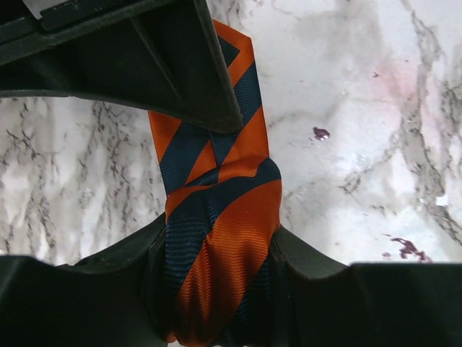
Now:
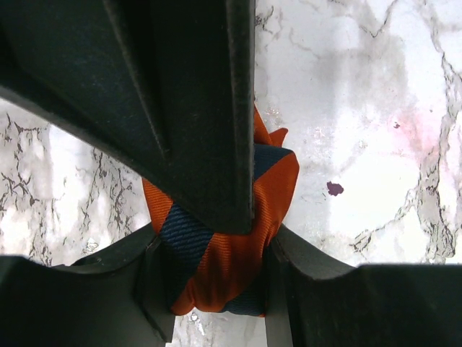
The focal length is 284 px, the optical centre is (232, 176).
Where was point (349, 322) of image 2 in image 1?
on the gripper
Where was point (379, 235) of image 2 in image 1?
[368, 176]
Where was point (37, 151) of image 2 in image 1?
[41, 109]
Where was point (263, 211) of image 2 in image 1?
moved
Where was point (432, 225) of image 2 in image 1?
[419, 165]
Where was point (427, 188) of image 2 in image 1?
[410, 130]
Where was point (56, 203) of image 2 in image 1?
[56, 156]
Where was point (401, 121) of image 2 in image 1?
[380, 70]
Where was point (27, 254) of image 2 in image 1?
[26, 206]
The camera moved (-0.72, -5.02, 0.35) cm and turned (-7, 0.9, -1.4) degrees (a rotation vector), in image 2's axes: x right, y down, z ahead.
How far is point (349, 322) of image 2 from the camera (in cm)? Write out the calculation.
Match in image 1: it moves with the camera, so can't triangulate
Depth: about 3.6 cm
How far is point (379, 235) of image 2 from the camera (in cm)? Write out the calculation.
Match in image 1: (368, 176)
Lens distortion: small
With the camera's turn undone = (368, 176) rotated by (7, -0.9, 1.4) degrees = (364, 145)
Shift in y = 145 - 235 = -90 px
Pixels from centre = 145 - 176 = -31 px
Depth = (focal length * move down - pixels from centre * move ahead) / shift = (284 * (-5.02) - (-31) * 0.35) / (-90) = (-1425.68 - (-10.85)) / (-90) = -1414.83 / (-90) = 15.7 cm
